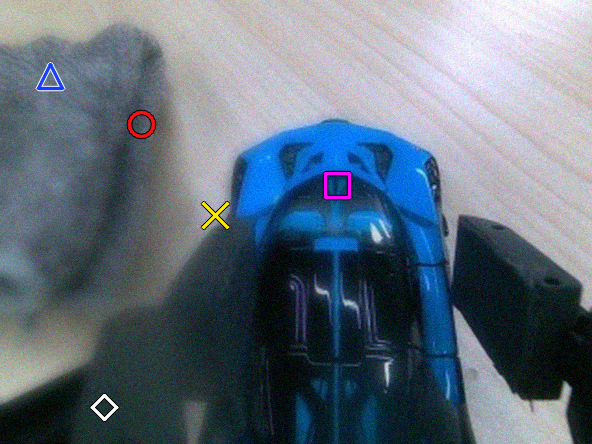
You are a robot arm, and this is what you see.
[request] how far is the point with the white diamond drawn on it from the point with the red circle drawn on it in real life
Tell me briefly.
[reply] approx 0.114 metres
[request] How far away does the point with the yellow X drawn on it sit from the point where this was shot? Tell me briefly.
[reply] 0.152 metres or so.
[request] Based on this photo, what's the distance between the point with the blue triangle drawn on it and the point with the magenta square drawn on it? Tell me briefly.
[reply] Somewhere around 0.092 metres.
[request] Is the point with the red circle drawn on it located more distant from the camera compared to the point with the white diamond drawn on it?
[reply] Yes
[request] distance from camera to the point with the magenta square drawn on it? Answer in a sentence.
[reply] The depth is 0.126 metres.
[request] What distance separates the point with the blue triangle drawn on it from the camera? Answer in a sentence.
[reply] That's 0.125 metres.
